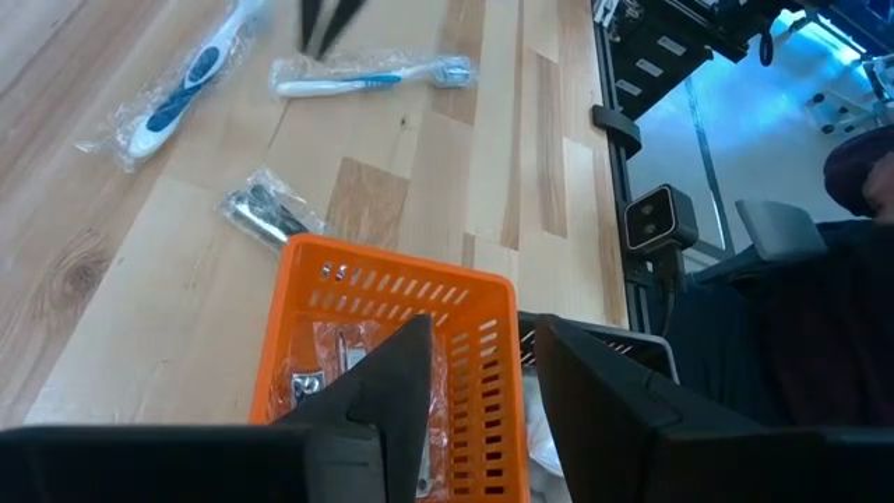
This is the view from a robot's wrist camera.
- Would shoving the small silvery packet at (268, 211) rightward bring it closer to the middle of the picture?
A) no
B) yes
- B
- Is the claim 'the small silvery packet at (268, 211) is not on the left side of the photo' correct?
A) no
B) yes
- A
